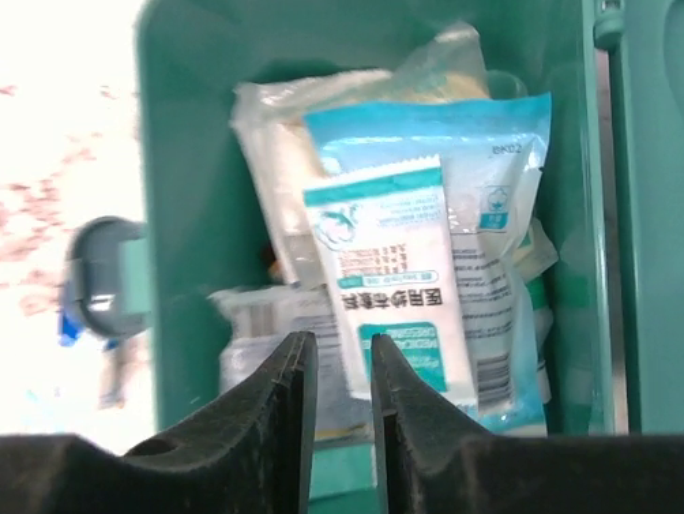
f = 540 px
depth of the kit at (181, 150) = 223 mm
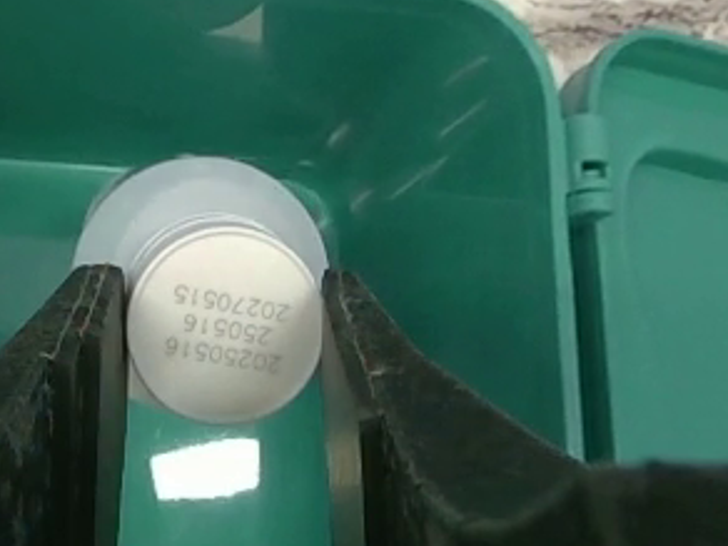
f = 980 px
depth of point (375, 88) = 231 mm
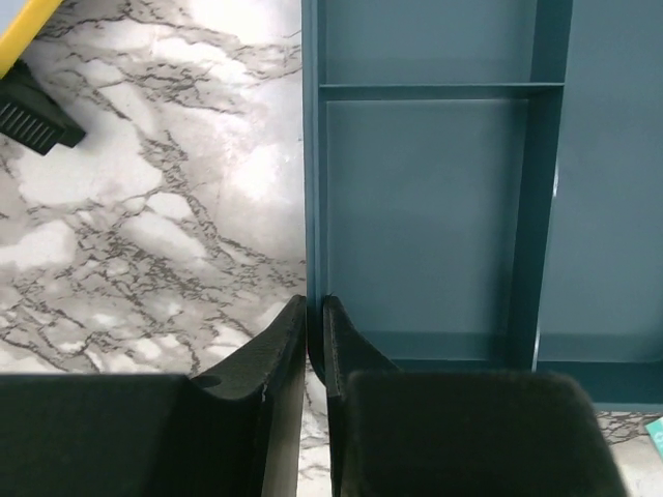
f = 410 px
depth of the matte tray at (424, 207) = 156 mm
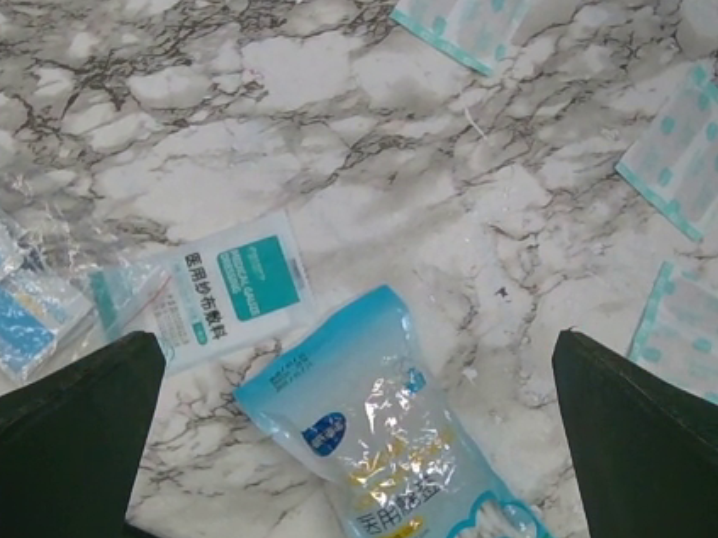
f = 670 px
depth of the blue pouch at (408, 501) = 305 mm
